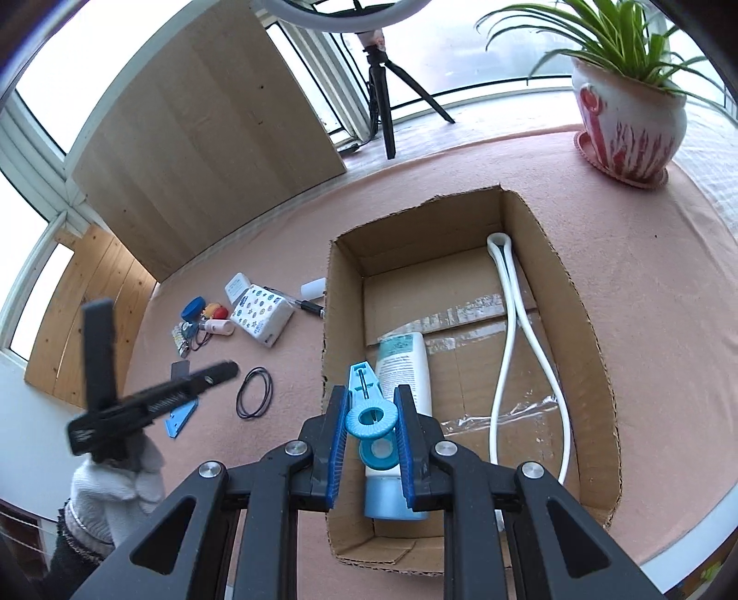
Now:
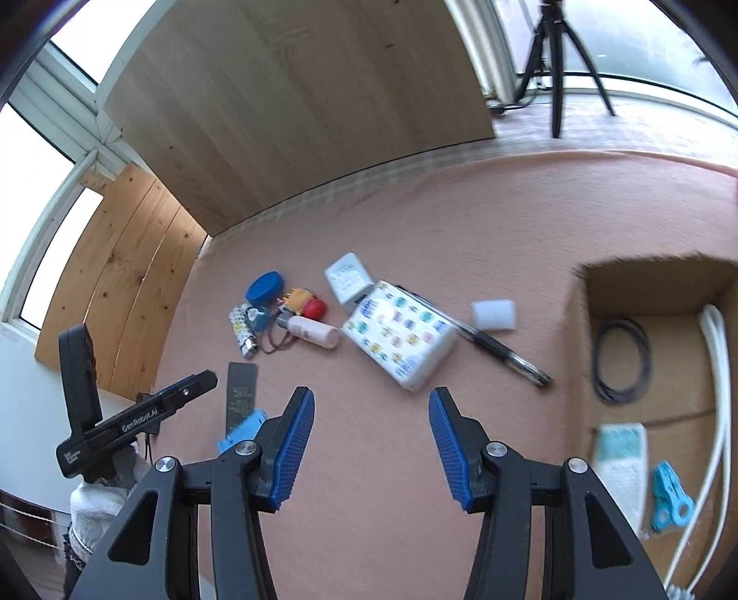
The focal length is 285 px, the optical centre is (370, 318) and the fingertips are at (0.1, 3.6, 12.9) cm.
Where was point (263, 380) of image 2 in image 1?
[193, 368]
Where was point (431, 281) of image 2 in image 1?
[286, 279]
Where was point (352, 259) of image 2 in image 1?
[240, 275]
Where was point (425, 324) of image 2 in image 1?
[269, 301]
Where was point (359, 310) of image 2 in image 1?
[238, 304]
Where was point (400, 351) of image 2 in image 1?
[255, 320]
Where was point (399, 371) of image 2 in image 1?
[255, 331]
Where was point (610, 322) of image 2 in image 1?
[395, 272]
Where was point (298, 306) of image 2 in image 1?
[210, 313]
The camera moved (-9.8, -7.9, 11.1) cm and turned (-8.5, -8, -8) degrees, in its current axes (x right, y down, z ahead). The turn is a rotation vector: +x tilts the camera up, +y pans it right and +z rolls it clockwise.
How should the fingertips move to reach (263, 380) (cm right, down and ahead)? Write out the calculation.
Same point in image 1: (193, 368)
Lens distortion: noticeable, but triangulation still works here
Without the rotation = (193, 368) rotated by (8.5, 8, 8) degrees = (243, 303)
Parallax in y = 303 − 380 = -77 px
Pixels from centre = 303 − 318 = -15 px
Depth = (focal length × move down − pixels from centre × move ahead) ÷ parallax = (285 × (-7.9) − (-15) × 11.1) ÷ (-77) = (-2251.5 − (-166.5)) ÷ (-77) = -2085 ÷ (-77) = 27.1 cm
Right of the camera ≈ -10.8 cm
Down from the camera ≈ 6.2 cm
From the fingertips = (right, down, depth) − fingertips = (-10.8, 6.2, 27.1) − (0.1, 3.6, 12.9) = (-10.9, 2.6, 14.2) cm
If I closed now, would that point be between the fingertips? no
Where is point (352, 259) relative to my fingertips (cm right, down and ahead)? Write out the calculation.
Same point in image 1: (240, 275)
Lens distortion: too large to triangulate
Depth ≈ 25.5 cm
Right of the camera = (x − centre x) × depth ÷ focal length = (352 − 370) × 25.5 ÷ 285 = -1.6 cm
Down from the camera = (y − centre y) × depth ÷ focal length = (259 − 318) × 25.5 ÷ 285 = -5.3 cm
From the fingertips = (right, down, depth) − fingertips = (-1.6, -5.3, 25.5) − (0.1, 3.6, 12.9) = (-1.7, -8.9, 12.6) cm
If I closed now, would that point be between the fingertips? no
